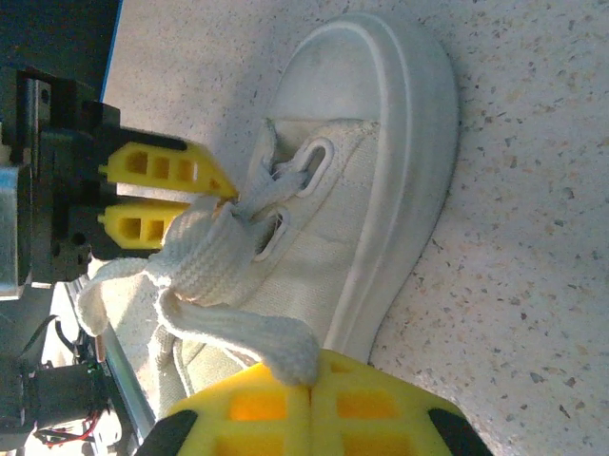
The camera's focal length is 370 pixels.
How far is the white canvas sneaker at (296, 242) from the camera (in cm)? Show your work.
Actual span ≈ 17.8 cm
Edges: (160, 397), (450, 70)
Span in pixels = √((450 − 160)² + (397 − 70)²) = 437 px
Distance from the camera = focal length × actual span ÷ span in pixels = 370 × 17.8 ÷ 437 = 15.1 cm
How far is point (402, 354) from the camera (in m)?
0.167
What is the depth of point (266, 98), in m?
0.256
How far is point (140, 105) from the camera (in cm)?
43.3
